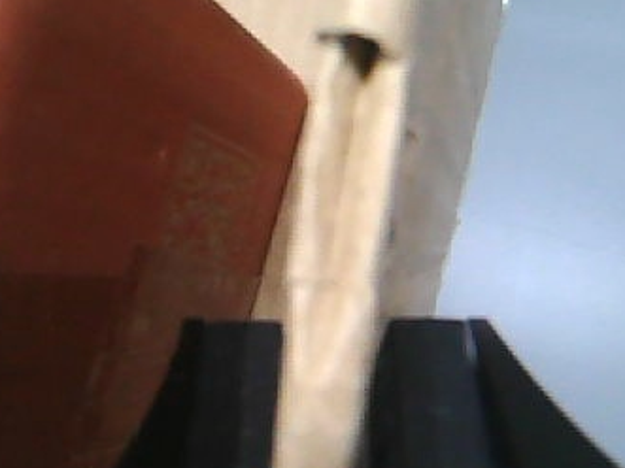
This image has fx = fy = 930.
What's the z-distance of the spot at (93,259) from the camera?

Approx. 6.5 inches

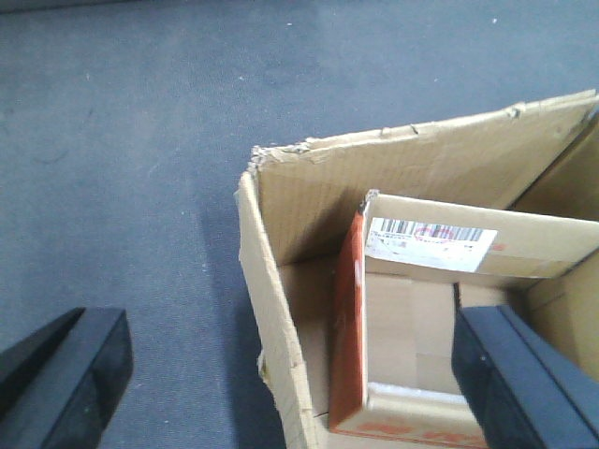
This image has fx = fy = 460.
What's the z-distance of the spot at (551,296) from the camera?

Approx. 16.3 inches

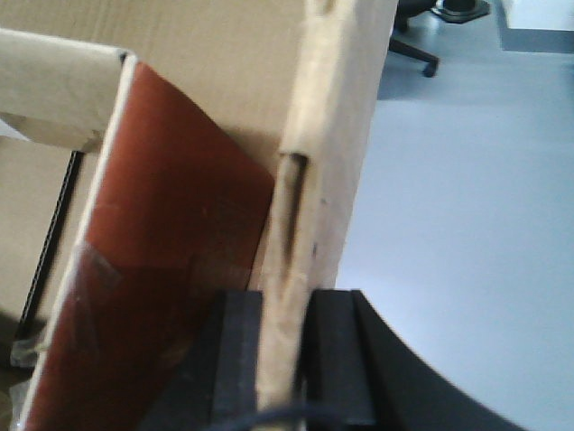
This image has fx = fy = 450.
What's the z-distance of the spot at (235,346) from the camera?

Approx. 3.5 inches

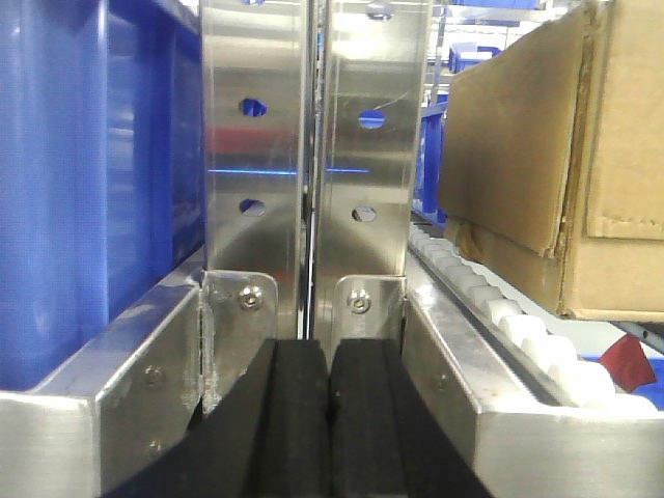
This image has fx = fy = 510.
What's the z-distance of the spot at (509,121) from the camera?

Approx. 14.8 inches

